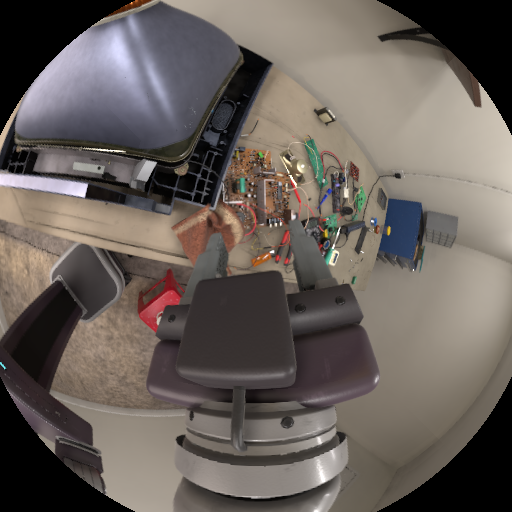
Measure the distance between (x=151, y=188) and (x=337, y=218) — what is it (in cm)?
68.6

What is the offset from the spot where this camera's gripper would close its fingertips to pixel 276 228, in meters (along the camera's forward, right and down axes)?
(0.358, 0.062, -0.068)

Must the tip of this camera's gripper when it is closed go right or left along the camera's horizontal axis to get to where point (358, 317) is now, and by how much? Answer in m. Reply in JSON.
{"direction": "right", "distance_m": 0.040}

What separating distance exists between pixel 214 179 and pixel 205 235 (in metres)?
0.124

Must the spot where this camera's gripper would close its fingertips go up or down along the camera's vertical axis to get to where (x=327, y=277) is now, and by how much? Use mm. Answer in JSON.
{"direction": "down", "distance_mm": 28}

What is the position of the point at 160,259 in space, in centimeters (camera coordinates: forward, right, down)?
(37.2, -23.4, 0.9)

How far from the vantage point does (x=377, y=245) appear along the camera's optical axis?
3.285 ft

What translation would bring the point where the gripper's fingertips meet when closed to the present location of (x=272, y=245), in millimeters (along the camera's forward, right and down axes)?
(370, 51, -17)

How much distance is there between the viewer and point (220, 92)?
0.238 meters

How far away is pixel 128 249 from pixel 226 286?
1.299ft

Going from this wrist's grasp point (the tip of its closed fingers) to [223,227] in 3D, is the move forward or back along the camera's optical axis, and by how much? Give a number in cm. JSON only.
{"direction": "forward", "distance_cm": 24.1}

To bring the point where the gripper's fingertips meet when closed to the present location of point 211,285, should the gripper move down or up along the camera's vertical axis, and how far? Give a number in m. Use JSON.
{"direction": "down", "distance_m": 0.026}

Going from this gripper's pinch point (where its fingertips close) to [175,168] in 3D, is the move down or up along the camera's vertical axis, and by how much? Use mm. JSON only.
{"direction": "up", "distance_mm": 152}

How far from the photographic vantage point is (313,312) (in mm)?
64

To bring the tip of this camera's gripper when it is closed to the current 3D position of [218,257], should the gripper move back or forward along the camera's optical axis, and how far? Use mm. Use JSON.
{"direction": "back", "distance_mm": 30}

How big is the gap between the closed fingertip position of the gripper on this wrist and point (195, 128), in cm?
24.5

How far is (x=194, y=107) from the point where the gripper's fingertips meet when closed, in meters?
0.252

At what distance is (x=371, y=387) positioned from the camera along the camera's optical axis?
35mm

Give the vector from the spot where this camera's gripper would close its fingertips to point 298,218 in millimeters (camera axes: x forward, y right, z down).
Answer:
(379, 138, -107)

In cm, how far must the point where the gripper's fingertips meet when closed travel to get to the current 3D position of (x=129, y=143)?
26.3
